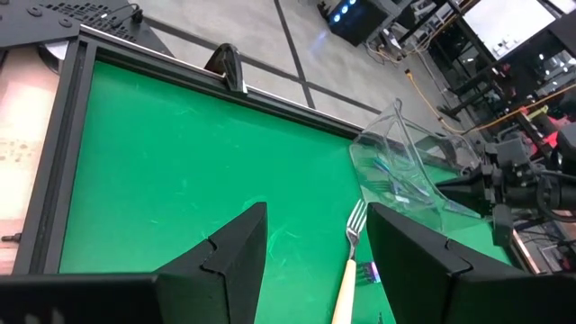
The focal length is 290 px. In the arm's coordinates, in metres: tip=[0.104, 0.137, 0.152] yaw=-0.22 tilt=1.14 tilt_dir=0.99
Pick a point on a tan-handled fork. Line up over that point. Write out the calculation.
Tan-handled fork: at (356, 220)
Spot straight below the gripper: (174, 300)
Offset right in the image ≈ 0.215 m
Offset up in the image ≈ 0.130 m
Image right, in the arm's axes = (cos(yaw), sin(yaw)) = (cos(-0.22), sin(-0.22)) = (0.976, -0.218)
Image up, in the arm's axes = (-sin(yaw), cos(yaw)) = (0.218, 0.976)
Move = offset right × image right + offset up × image up = 0.215 × (0.976, -0.218) + 0.130 × (0.218, 0.976) = (0.238, 0.080) m
Goal = tip + move = (0.104, 0.137) + (0.238, 0.080) = (0.342, 0.217) m
Length of the move = √(0.238² + 0.080²) = 0.251 m
Lined up before the move (within 0.02 m)? 0.251 ≥ 0.02, so no
